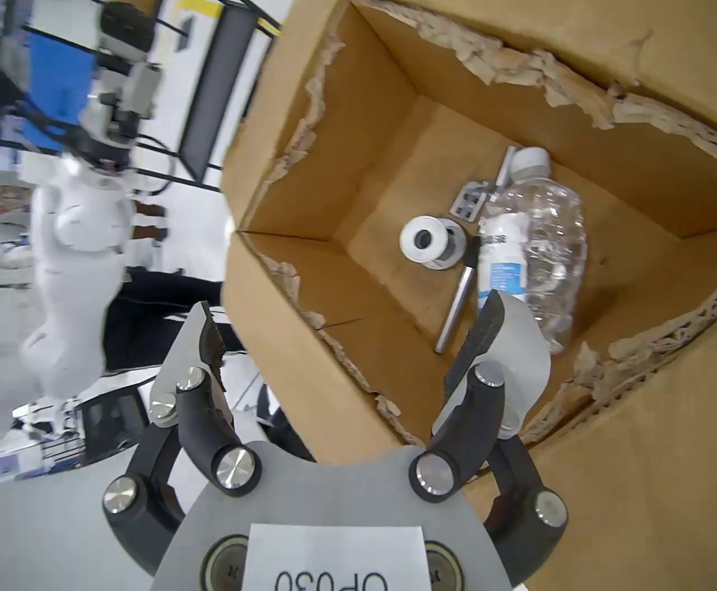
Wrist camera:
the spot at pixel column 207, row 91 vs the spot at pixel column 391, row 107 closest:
the spot at pixel column 391, row 107
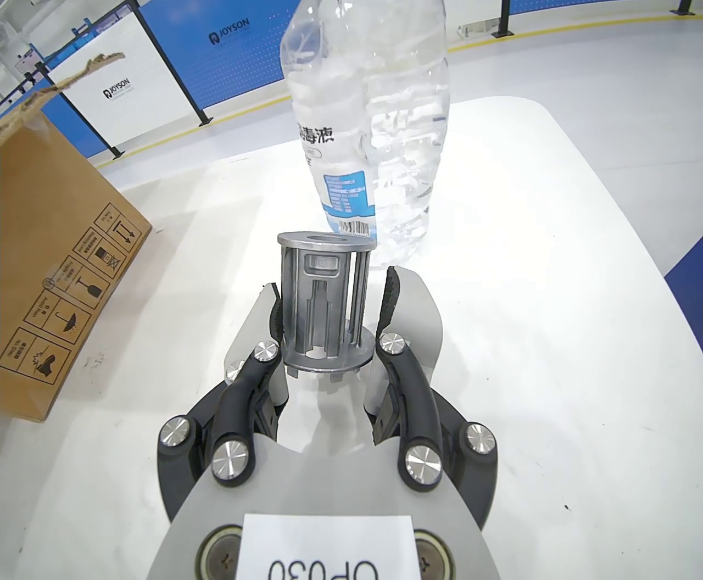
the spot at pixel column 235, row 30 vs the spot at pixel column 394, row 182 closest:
the spot at pixel column 394, row 182
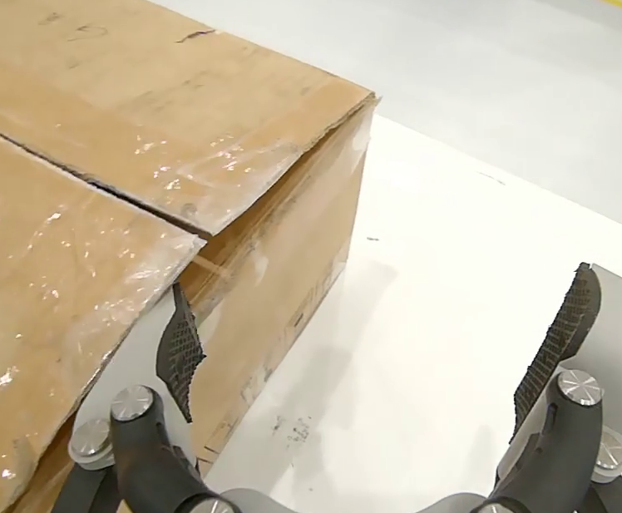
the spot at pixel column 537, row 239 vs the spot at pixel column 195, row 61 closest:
the spot at pixel column 195, row 61
